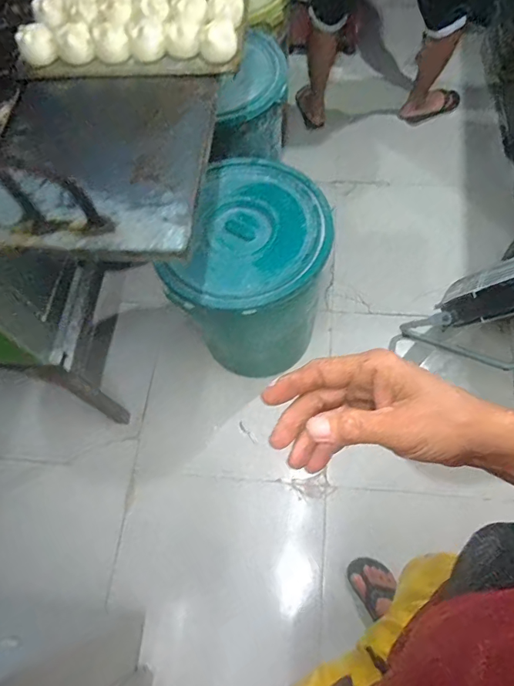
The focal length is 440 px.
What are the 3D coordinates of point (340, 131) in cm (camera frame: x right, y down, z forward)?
(36.2, -90.6, 190.1)

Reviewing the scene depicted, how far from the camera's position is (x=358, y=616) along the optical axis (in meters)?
1.103

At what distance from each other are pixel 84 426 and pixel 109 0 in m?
1.058

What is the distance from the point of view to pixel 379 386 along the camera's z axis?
0.283m

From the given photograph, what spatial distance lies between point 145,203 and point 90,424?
33.51 inches

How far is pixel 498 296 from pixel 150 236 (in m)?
0.811

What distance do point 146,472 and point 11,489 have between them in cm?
38.2

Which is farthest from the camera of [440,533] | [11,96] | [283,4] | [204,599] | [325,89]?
[325,89]

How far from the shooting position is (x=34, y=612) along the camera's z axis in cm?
115.1

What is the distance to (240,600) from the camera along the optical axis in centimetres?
121.5

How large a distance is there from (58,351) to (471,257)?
138.6 cm

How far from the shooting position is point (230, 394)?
54.26 inches

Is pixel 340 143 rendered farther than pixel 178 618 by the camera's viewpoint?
Yes

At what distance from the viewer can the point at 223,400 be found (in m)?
1.374

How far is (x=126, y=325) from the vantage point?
57.31 inches

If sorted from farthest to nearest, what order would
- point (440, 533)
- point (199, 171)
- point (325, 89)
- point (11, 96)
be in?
point (325, 89)
point (440, 533)
point (11, 96)
point (199, 171)

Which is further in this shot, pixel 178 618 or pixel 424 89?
pixel 424 89

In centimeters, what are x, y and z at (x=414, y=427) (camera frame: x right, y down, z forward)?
(9.6, 5.1, 26.1)

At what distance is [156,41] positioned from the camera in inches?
33.09

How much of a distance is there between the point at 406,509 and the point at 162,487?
2.349ft

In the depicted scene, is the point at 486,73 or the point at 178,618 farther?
the point at 486,73

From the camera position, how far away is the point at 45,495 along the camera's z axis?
4.264ft

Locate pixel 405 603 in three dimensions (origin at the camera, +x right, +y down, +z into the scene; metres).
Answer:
(0.205, 0.358, 0.582)
